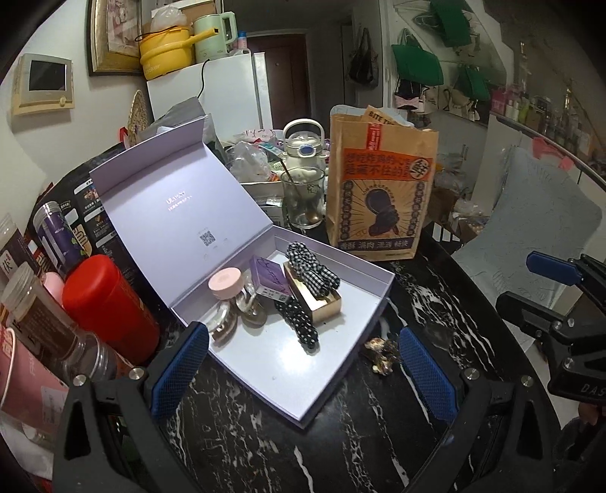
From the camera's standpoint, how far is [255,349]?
29.0 cm

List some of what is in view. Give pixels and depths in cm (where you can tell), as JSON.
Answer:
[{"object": "purple carton", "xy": [268, 276], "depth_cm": 32.5}, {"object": "checked hair tie", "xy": [310, 268]}, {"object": "red canister", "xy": [110, 304], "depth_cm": 20.7}, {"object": "open lilac gift box", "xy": [334, 342], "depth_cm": 29.1}, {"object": "tan tray", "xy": [322, 300], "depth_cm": 29.6}, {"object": "pink-lidded jar", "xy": [226, 282], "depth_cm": 30.4}]

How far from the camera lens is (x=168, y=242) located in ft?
0.987

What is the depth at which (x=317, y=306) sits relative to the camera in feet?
0.947

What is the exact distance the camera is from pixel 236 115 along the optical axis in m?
0.825

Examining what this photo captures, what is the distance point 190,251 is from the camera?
314mm

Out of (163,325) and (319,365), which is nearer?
(319,365)

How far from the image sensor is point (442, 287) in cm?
34.2

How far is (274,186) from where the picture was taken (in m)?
0.426

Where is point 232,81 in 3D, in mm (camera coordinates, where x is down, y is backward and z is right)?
(-716, -721, -283)

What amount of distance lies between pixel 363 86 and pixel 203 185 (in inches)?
91.25

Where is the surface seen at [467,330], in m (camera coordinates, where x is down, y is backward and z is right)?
(0.112, -0.276, 0.252)

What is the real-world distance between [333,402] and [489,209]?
68.52 inches

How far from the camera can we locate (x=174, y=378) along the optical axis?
7.0cm

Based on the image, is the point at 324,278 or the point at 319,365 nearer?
the point at 319,365

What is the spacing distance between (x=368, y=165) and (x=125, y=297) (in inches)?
14.37

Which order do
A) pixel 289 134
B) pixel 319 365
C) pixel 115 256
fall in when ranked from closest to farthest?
pixel 319 365
pixel 115 256
pixel 289 134
